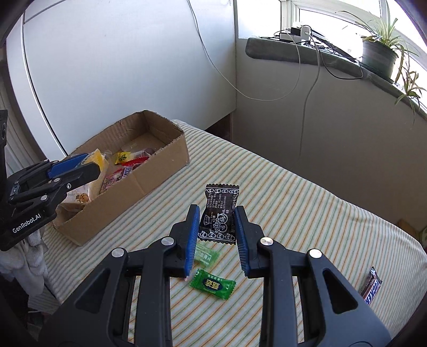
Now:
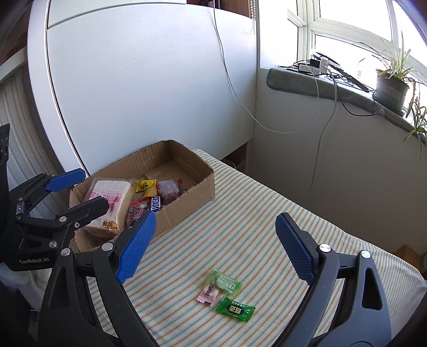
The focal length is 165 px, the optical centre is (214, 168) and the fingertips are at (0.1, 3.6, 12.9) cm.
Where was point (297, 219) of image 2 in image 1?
[279, 181]
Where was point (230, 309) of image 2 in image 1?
[207, 284]
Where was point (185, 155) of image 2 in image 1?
[158, 123]
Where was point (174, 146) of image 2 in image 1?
[148, 115]
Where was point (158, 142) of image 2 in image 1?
[133, 114]
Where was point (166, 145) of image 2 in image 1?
[140, 116]
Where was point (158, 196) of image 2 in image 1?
[131, 166]
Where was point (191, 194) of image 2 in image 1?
[160, 157]
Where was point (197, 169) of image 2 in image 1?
[169, 134]
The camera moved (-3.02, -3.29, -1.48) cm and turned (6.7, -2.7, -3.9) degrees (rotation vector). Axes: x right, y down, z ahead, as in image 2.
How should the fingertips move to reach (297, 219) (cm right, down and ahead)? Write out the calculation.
In image 1: (279, 181)
Lens distortion: too large to triangulate
Depth ≈ 24.8 cm
Right of the camera ≈ 14.2 cm
Down from the camera ≈ 8.7 cm
From the fingertips = (right, down, depth) − fingertips = (14.2, 8.7, 24.8) − (0.1, 3.6, 12.9) = (14.1, 5.1, 11.9) cm
Would the fingertips close on that exact spot? no
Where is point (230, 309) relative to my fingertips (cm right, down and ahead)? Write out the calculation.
In image 1: (207, 284)
Lens distortion: too large to triangulate
Depth ≈ 14.7 cm
Right of the camera ≈ 2.0 cm
Down from the camera ≈ 17.5 cm
From the fingertips = (right, down, depth) − fingertips = (2.0, 17.5, 14.7) − (0.1, 3.6, 12.9) = (1.9, 13.9, 1.8) cm
Would the fingertips close on that exact spot? no
